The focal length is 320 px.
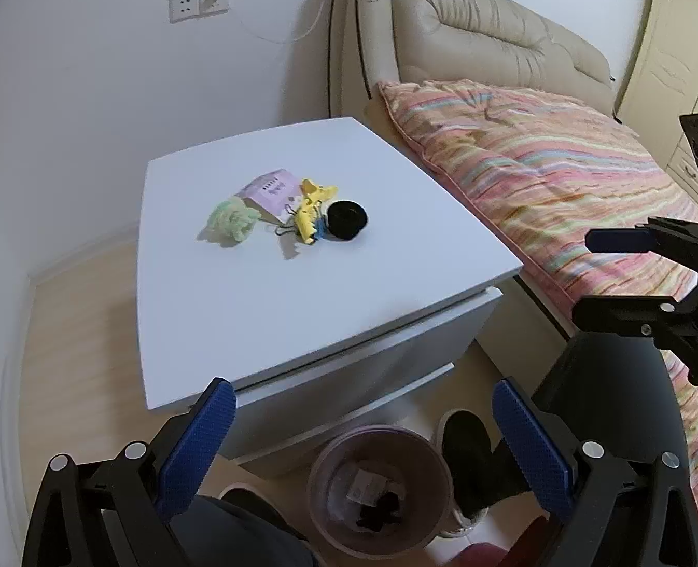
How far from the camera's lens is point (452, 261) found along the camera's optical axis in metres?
0.28

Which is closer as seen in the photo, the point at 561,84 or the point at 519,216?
the point at 519,216

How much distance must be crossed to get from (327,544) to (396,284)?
537 millimetres

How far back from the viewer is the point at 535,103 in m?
0.74

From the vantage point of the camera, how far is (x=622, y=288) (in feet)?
1.24

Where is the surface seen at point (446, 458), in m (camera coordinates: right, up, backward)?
(0.193, -0.350, -0.550)

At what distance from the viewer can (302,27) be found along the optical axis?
731mm

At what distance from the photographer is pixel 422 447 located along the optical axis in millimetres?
427

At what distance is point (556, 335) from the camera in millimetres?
447

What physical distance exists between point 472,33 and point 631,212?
693mm

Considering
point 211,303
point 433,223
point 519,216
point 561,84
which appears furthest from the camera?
point 561,84

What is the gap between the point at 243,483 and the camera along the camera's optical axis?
519mm

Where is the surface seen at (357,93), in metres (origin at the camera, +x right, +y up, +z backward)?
(0.018, 0.530, -0.780)

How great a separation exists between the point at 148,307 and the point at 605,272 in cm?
60.0

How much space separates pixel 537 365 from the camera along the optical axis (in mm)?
512

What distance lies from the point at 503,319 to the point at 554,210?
0.763 feet

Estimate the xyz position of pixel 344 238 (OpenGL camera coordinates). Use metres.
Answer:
(-0.004, 0.041, -0.286)

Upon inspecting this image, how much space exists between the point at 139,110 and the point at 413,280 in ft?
3.12

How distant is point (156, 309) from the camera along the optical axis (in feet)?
0.74

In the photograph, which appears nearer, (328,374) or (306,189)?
(328,374)

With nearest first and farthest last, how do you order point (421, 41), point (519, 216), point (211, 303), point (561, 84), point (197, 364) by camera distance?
point (197, 364)
point (211, 303)
point (519, 216)
point (421, 41)
point (561, 84)

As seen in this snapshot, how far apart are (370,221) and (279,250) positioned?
0.09 metres

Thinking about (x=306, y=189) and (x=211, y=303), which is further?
(x=306, y=189)
